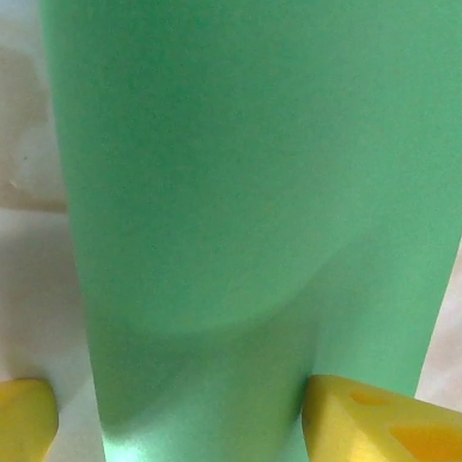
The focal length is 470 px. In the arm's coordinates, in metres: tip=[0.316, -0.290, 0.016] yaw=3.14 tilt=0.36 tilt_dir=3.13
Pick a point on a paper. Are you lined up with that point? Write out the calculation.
Paper: at (272, 172)
Spot straight below the gripper: (172, 396)
Gap right in the picture ≈ 0.015 m
Gap up in the picture ≈ 0.047 m
Picture right, in the arm's axes = (cos(yaw), sin(yaw)) = (cos(3.14), sin(3.14)) = (-1.000, 0.002)
Picture up, in the arm's axes = (-sin(yaw), cos(yaw)) = (-0.002, -1.000)
Move = gap right × picture right + gap up × picture up = 0.015 × (-1.000, 0.002) + 0.047 × (-0.002, -1.000) = (-0.015, -0.047) m
New position = tip + move = (0.316, -0.290) + (-0.015, -0.047) = (0.301, -0.337) m
Distance to move = √((-0.015)² + (-0.047)²) = 0.049 m
Lined up (within 0.02 m)? 0.049 ≥ 0.02, so no
